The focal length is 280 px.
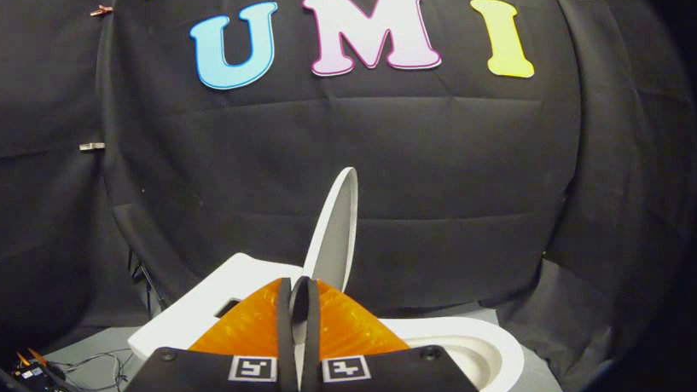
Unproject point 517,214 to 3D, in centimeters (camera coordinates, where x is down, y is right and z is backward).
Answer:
(7.8, 54.6, -78.2)

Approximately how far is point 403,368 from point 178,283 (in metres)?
1.307

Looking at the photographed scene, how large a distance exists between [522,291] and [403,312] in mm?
526

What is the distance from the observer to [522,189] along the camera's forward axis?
753mm

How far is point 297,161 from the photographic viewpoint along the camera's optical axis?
0.783m

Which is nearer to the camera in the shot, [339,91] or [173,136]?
[339,91]

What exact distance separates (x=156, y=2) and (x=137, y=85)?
0.435 m

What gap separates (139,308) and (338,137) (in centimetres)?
134.1

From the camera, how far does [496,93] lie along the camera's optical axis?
0.668m

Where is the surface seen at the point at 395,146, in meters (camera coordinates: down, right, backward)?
(-0.152, 0.130, -0.741)

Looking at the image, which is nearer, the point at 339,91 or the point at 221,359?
the point at 221,359

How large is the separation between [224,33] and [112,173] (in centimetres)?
79.3

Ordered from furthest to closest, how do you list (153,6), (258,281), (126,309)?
(126,309) > (153,6) > (258,281)

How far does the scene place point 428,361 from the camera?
0.238 feet

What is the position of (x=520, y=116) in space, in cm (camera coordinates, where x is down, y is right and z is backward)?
(-24.8, 51.9, -68.0)

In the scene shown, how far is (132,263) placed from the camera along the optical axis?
1040mm

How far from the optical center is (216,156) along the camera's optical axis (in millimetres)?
799

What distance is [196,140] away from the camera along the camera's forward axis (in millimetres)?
784

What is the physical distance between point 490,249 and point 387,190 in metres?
0.429

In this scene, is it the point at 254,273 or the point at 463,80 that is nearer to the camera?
the point at 254,273

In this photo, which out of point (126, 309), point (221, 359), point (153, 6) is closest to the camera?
point (221, 359)

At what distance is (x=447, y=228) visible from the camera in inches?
32.04

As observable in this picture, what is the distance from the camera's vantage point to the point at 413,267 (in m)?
0.872
